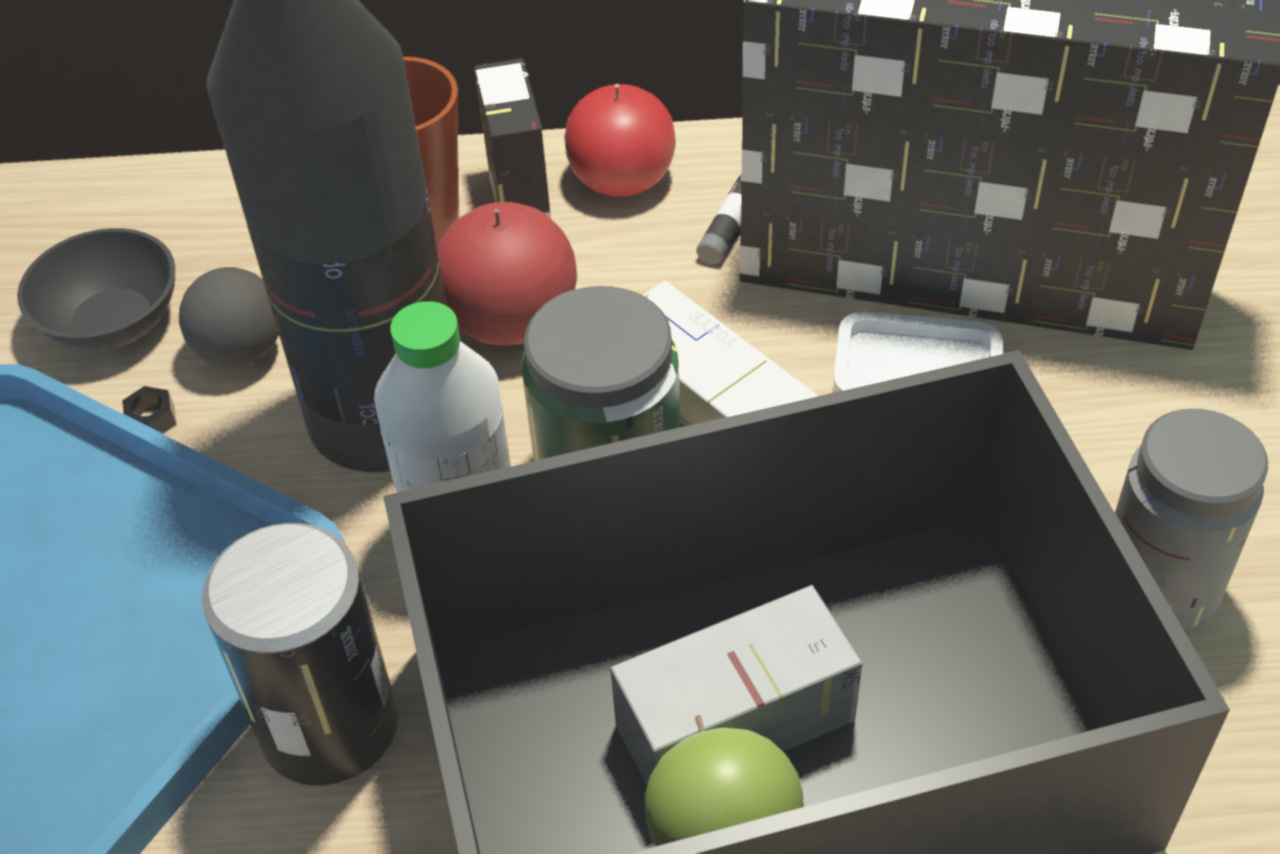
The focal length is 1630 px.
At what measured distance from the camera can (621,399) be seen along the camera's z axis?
785 mm

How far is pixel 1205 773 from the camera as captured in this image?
74.8 cm

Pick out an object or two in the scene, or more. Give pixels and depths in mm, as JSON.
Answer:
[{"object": "bowl", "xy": [98, 288], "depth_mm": 974}, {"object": "box", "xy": [512, 135], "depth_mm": 937}]

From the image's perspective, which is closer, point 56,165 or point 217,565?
point 217,565

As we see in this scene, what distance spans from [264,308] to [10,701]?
24.9 centimetres

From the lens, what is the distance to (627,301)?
815mm

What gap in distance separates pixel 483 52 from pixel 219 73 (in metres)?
0.520

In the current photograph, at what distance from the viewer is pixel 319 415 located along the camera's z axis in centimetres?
85.7

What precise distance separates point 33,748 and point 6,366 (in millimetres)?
239

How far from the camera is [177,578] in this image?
0.836 meters

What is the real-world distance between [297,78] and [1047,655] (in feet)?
1.440

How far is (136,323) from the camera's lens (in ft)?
3.008

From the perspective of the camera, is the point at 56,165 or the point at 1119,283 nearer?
the point at 1119,283

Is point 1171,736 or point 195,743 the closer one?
point 1171,736

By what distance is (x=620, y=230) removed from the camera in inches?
39.33

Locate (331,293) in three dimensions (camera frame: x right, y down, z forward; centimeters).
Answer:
(-14.7, -6.4, 77.8)

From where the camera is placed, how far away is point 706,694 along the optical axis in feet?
2.366

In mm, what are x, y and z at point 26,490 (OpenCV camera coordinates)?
(-330, 34, 878)
